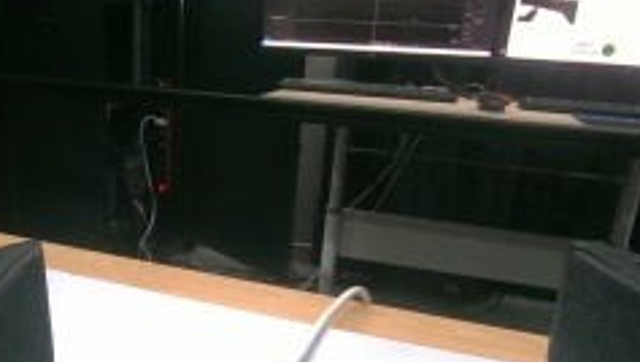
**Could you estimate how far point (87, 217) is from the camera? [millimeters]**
~1718 millimeters

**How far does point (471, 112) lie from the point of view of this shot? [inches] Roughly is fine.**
~55 inches

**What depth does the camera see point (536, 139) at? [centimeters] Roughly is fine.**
~112 centimeters

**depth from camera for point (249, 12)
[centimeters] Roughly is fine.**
~212 centimeters

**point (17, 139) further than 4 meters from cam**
no

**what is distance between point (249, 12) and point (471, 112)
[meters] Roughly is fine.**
~1.03 meters

